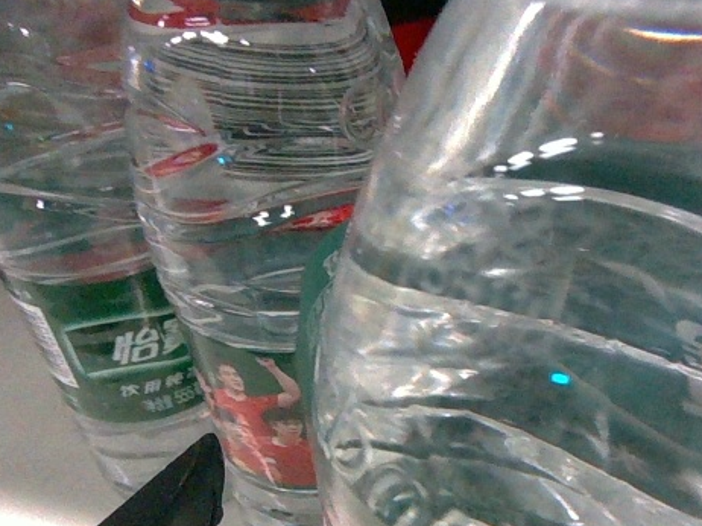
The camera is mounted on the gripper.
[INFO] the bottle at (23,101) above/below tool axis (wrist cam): up: 1.7 in
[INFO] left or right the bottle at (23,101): left
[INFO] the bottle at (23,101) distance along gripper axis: 2.6 in
